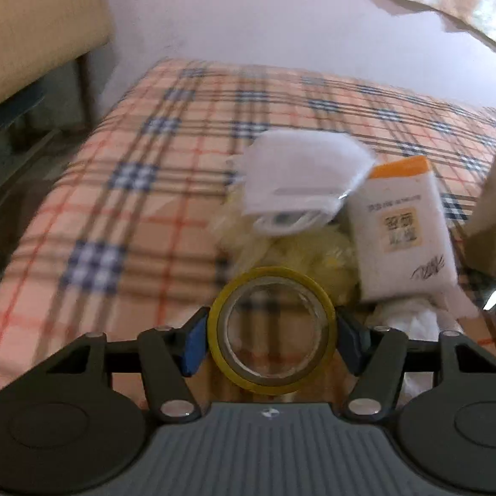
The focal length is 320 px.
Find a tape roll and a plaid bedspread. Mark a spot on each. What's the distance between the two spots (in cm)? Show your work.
Tape roll: at (315, 299), depth ≈ 13.7 cm
Plaid bedspread: at (119, 255), depth ≈ 19.3 cm
Difference across the image ≈ 12.2 cm
Depth difference = 19.3 - 13.7 = 5.6 cm
Straight-line distance = √(difference across the image² + depth difference²) = √(12.2² + 5.6²) = 13.4 cm
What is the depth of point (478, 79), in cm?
88.0
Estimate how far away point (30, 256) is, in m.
0.174
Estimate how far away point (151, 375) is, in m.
0.072
